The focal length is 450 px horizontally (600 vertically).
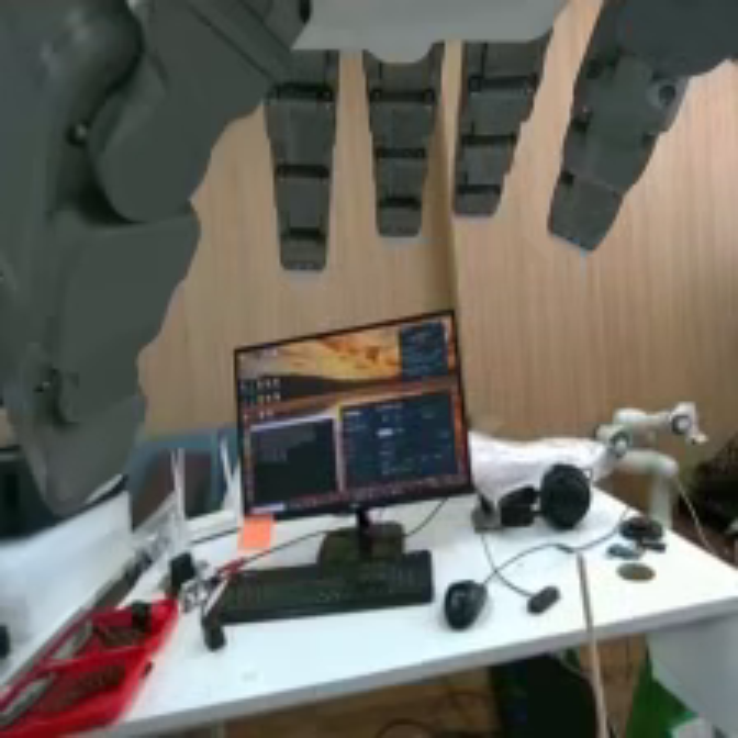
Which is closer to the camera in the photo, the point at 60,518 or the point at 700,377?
the point at 60,518

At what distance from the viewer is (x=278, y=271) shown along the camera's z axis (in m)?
2.630

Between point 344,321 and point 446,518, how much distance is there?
1.645 m

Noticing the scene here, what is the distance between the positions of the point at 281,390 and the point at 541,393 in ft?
6.225

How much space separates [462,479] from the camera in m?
1.005

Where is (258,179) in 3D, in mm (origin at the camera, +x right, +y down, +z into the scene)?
(-669, -823, 2619)

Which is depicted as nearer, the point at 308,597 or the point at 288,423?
the point at 308,597

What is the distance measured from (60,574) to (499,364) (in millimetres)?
2114

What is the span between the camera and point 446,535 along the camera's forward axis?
3.433ft

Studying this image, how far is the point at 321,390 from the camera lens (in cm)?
105.6

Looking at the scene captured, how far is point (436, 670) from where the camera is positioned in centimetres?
66.7

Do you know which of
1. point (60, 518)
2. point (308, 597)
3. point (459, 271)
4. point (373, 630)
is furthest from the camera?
point (459, 271)

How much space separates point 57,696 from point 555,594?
2.628 feet

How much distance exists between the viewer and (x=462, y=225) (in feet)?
8.290

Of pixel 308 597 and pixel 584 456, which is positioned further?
pixel 584 456

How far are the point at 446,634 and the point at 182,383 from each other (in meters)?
2.236

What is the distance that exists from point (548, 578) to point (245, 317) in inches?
84.54

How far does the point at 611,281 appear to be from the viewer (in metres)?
2.607

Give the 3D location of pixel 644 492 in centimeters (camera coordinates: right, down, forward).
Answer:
(159.5, 55.7, 264.5)

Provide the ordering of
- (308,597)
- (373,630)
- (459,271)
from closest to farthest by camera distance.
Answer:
(373,630) → (308,597) → (459,271)

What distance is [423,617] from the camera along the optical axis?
0.768m

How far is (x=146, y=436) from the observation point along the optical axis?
8.286 feet

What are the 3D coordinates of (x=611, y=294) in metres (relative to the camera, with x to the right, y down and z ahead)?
(1.378, -0.317, 2.607)
